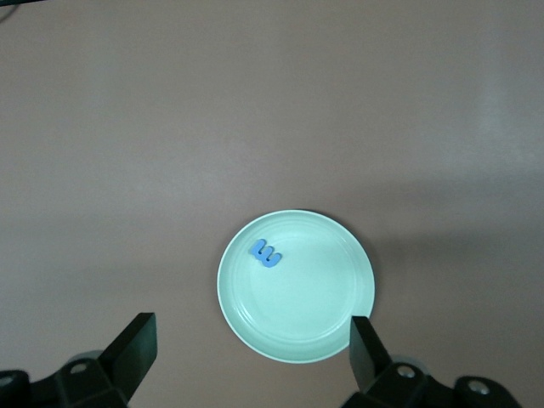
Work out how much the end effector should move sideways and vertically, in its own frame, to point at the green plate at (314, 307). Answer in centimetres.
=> 6.2 centimetres right, 9.4 centimetres down.
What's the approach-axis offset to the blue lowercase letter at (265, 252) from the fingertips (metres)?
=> About 0.273 metres.
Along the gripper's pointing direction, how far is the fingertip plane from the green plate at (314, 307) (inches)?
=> About 10.5 inches.
